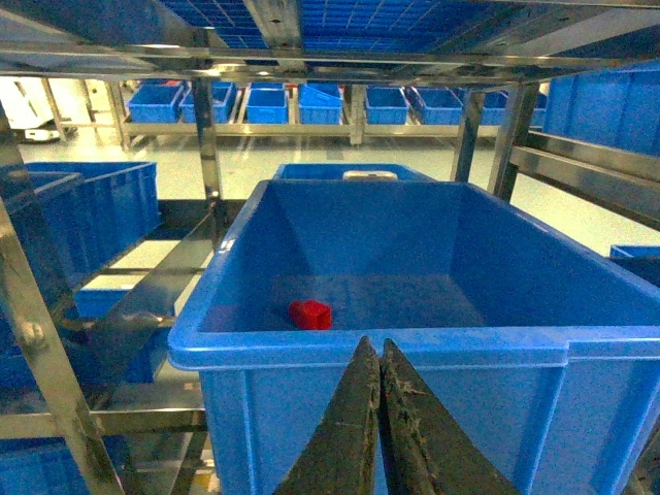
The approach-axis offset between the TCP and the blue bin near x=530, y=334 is 11.5 cm.
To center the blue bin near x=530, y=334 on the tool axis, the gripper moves 10.6 cm to the right and 9.4 cm down.
